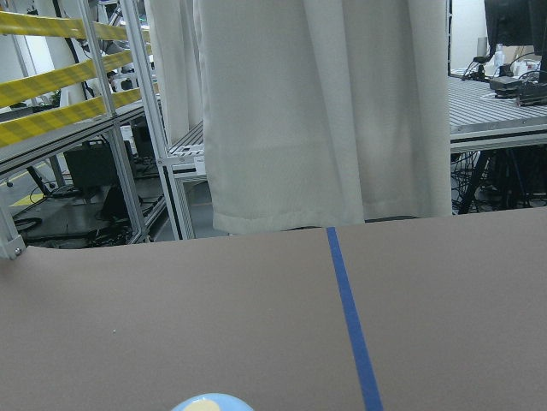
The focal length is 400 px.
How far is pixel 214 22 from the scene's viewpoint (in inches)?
36.29

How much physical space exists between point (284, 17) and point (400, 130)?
39.1 cm

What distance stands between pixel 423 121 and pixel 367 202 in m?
0.262

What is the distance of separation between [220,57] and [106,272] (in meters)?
0.672

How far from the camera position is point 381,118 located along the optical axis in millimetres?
991

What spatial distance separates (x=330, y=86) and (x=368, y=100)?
143 millimetres

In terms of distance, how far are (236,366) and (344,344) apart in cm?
7.9

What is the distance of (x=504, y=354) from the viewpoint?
257 millimetres

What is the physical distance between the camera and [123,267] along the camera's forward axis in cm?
43.7

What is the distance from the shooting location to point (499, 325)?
0.928 feet

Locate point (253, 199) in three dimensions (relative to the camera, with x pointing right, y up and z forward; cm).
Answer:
(-5.3, 2.1, 105.4)

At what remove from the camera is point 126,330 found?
333mm

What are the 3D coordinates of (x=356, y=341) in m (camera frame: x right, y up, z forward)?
(0.060, -0.097, 0.288)

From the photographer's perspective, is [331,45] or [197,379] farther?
[331,45]

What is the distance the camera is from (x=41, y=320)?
1.183ft

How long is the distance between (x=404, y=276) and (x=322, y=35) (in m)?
0.654

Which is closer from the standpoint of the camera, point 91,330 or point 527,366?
point 527,366

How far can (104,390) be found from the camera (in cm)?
27.3

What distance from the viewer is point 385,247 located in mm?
410

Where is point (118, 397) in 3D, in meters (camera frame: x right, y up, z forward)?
(-0.104, -0.128, 0.266)

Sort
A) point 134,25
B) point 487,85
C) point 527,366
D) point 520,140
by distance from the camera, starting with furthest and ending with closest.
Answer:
point 487,85
point 520,140
point 134,25
point 527,366

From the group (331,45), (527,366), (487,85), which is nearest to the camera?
(527,366)

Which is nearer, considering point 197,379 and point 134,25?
point 197,379
